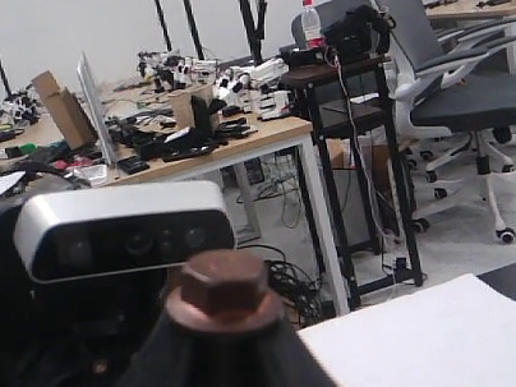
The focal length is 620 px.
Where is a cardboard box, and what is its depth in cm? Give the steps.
Position in the image: (61, 104)
Opposite edges: (56, 94), (85, 143)
Size in the image = sqrt((85 - 56)**2 + (143 - 94)**2) = 57 px
True size ~ 19.2 cm
Distance = focal length * true size / size in the image = 620 * 19.2 / 57 = 208.8 cm
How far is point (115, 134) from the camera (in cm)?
225.5
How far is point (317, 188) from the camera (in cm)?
196.1
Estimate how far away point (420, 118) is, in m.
2.493
